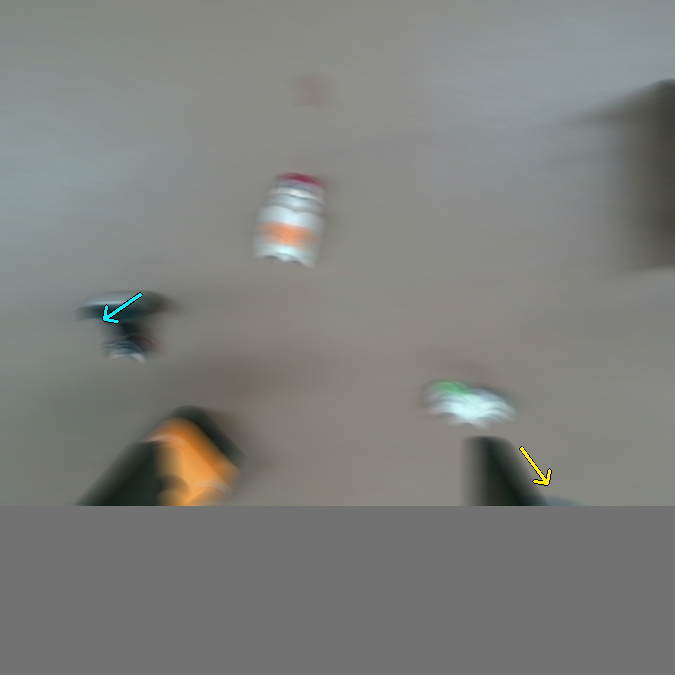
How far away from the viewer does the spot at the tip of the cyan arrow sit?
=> 50.0cm
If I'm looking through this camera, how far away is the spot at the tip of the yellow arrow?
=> 54.5cm
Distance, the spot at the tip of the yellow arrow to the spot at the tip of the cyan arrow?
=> 48.8cm
